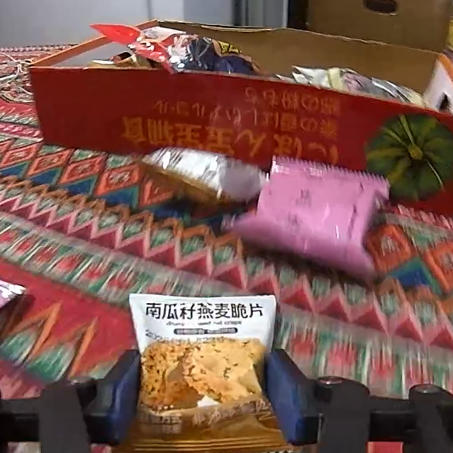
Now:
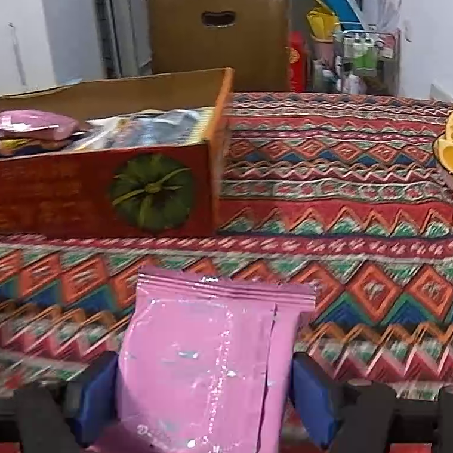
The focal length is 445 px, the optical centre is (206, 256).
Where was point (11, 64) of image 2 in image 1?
[142, 9]
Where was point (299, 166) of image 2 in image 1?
out of view
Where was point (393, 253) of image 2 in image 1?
out of view
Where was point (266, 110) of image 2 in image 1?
out of view
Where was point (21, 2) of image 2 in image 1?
out of view
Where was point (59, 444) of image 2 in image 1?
on the gripper
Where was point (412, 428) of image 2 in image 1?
on the gripper
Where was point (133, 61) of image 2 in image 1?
hidden
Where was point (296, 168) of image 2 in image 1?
out of view
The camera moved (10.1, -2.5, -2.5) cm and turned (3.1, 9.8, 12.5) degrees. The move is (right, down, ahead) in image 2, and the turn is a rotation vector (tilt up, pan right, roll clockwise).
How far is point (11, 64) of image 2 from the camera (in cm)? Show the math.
Same point in image 1: (142, 9)
Lens distortion: too large to triangulate
Estimated depth: about 259.3 cm
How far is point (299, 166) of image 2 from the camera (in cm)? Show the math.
Same point in image 1: out of view, so can't triangulate
Estimated depth: about 38.7 cm
